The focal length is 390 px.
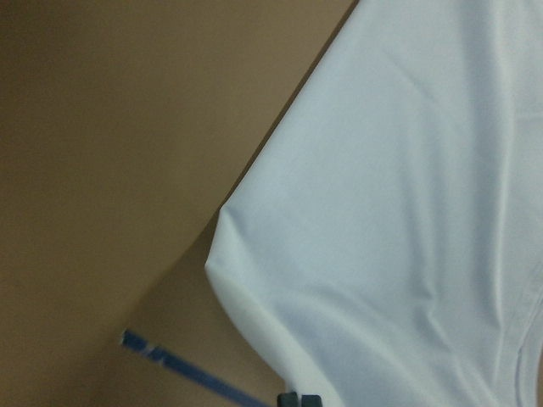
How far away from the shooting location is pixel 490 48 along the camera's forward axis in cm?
38.4

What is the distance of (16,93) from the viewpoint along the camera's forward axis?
25.9 cm

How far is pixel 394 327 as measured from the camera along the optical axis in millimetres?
358

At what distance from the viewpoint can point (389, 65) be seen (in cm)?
34.8

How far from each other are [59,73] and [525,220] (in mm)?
438

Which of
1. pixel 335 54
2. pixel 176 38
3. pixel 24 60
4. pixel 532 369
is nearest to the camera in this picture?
pixel 24 60

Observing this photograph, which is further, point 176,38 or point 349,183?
point 349,183

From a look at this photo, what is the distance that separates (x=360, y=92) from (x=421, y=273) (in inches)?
6.82

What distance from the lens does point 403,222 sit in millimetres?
357

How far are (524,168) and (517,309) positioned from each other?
0.145 meters

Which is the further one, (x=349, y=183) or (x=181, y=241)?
(x=349, y=183)

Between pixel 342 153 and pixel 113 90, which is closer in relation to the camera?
pixel 113 90

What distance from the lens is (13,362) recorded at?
0.260 metres

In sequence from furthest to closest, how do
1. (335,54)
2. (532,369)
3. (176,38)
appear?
(532,369) → (335,54) → (176,38)

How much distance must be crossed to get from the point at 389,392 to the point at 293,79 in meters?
0.282

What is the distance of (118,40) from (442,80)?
0.281m

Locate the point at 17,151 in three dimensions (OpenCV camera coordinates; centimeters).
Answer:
(-16.8, -3.6, 25.9)

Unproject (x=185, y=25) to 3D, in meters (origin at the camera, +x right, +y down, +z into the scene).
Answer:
(-0.064, -0.134, 0.291)

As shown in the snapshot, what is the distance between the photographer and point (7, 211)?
0.845 feet

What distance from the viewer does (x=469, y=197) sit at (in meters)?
0.379

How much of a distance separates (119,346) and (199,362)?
60 mm

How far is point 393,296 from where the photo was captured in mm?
356

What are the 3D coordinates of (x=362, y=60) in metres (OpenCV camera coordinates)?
(0.078, -0.125, 0.339)
